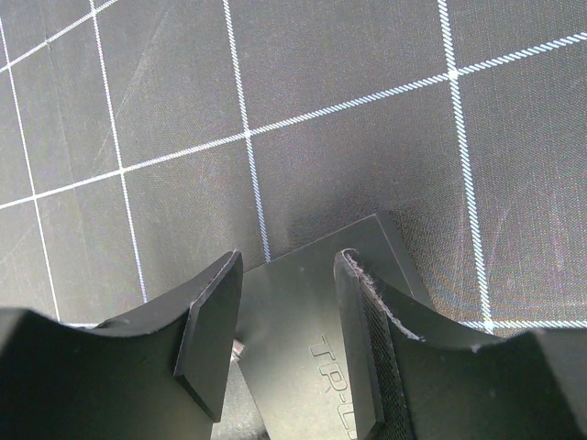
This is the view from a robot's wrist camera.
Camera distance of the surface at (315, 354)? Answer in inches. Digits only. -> 6.5
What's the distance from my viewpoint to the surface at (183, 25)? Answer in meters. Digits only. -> 0.206
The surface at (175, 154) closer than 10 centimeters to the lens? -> no
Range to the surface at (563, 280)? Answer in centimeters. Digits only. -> 14.0
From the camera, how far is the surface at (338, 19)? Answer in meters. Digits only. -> 0.167
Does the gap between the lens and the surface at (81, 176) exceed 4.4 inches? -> yes
